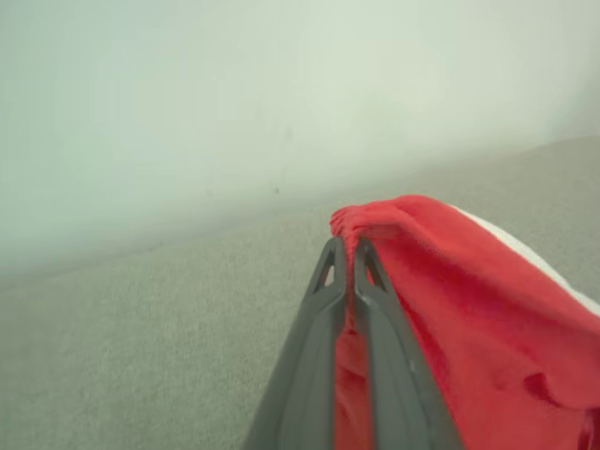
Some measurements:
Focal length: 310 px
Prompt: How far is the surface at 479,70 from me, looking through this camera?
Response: 42.6 centimetres

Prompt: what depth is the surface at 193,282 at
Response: 25.2 centimetres

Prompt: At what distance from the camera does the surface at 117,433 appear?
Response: 17.6 centimetres

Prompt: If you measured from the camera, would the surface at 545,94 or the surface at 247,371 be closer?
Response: the surface at 247,371

